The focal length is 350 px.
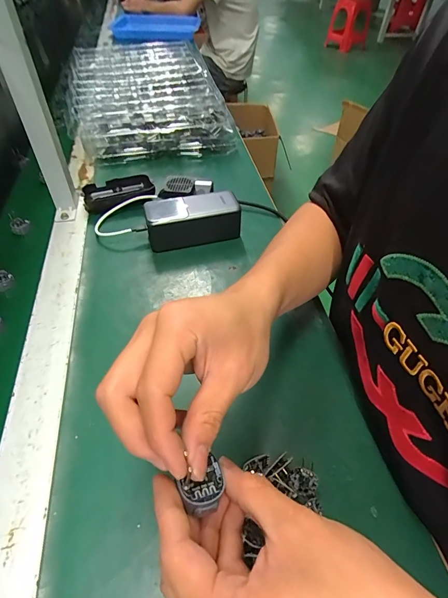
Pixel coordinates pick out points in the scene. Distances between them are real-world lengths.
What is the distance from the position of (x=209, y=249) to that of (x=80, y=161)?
1.137ft

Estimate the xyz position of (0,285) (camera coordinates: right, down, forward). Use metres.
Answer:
(-0.286, -0.017, 0.444)

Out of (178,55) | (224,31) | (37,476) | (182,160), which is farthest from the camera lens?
(224,31)

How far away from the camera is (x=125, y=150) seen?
635 mm

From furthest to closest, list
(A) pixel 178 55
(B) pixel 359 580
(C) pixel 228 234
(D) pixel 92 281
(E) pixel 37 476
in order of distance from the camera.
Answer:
(A) pixel 178 55
(C) pixel 228 234
(D) pixel 92 281
(E) pixel 37 476
(B) pixel 359 580

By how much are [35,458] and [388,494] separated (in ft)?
0.995

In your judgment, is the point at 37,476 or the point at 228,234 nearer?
the point at 37,476

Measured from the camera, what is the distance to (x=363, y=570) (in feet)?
0.443

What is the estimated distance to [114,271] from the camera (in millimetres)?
460

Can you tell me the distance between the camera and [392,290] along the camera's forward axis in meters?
0.263

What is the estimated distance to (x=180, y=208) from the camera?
0.467 meters

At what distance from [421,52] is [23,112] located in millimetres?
538

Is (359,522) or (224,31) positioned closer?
(359,522)

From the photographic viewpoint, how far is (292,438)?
0.325m

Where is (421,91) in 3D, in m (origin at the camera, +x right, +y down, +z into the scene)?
(0.132, -0.139, 0.232)

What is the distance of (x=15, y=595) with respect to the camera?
24.3 cm

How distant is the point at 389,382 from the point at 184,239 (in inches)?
12.44

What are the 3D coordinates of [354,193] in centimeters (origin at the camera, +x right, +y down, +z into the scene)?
(11.8, -9.5, 31.5)

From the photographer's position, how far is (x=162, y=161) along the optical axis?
26.05 inches

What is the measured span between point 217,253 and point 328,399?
24.7cm

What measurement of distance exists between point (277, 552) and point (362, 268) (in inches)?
8.88

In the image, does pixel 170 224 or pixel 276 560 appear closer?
pixel 276 560

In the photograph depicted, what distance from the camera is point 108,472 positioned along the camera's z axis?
30.2 cm
